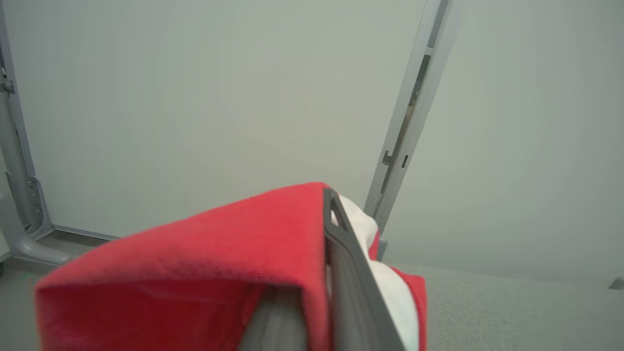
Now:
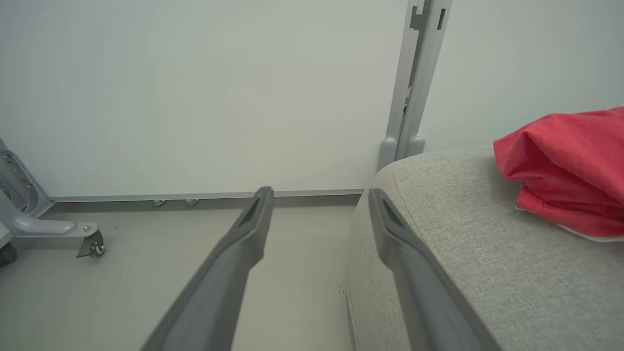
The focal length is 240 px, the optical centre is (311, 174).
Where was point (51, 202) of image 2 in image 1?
[52, 228]
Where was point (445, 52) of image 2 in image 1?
[406, 183]
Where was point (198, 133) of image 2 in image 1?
[205, 202]
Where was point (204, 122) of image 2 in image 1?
[214, 195]
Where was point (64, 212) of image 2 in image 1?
[56, 239]
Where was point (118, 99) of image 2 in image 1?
[150, 163]
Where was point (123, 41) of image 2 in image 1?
[172, 126]
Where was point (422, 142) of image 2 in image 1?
[385, 243]
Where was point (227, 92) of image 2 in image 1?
[239, 177]
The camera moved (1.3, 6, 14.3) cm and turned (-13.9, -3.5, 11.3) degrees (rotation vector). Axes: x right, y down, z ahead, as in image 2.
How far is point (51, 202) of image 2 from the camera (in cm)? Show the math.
Same point in image 1: (52, 228)
Lens distortion: too large to triangulate
Depth by eye ≈ 66.2 cm
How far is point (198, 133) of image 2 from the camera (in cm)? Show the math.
Same point in image 1: (205, 202)
Lens distortion: small
Corrected for the turn = (205, 202) rotated by (13.9, 3.5, -11.3) degrees = (224, 162)
Parallax in y = 162 − 133 = 29 px
Pixels from centre = 162 − 174 = -12 px
Depth = (focal length × move down − pixels from centre × move ahead) ÷ parallax = (240 × 6 − (-12) × 14.3) ÷ 29 = (1440 − (-171.6)) ÷ 29 = 1611.6 ÷ 29 = 55.6 cm
